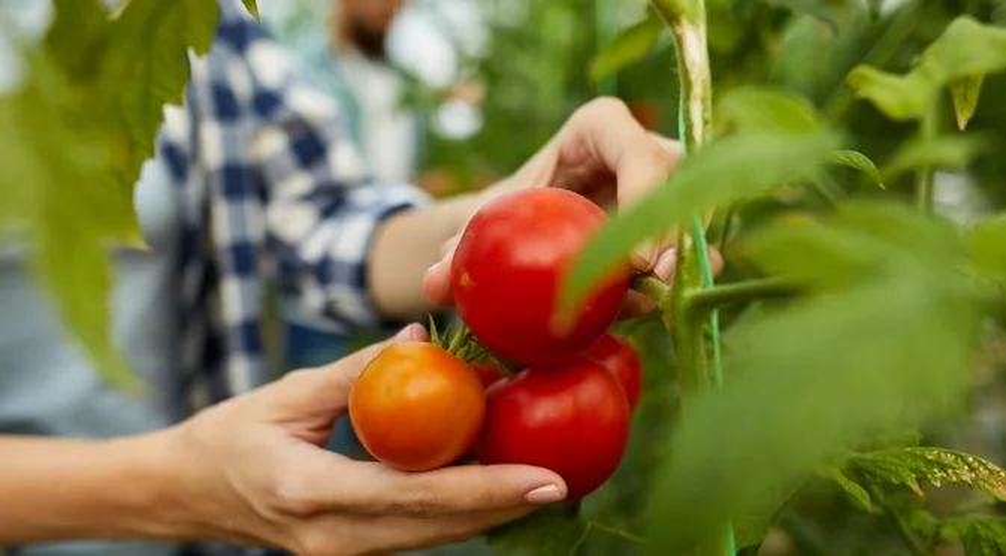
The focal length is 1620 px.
Query: How long would a straight line from the orange tomato near column 417, row 407 to the ripe tomato near column 531, row 275 be (cm)? Roughly is fine.
Result: The vector from the orange tomato near column 417, row 407 to the ripe tomato near column 531, row 275 has a length of 7 centimeters.
Query: From this photo, how wide is the orange tomato near column 417, row 407 (cm)? Roughly is fine.
Result: The span of the orange tomato near column 417, row 407 from edge to edge is 6 centimeters.
Query: Can you tell whether the ripe tomato near column 531, row 275 is broader than 3 centimeters? Return a boolean.
Result: True
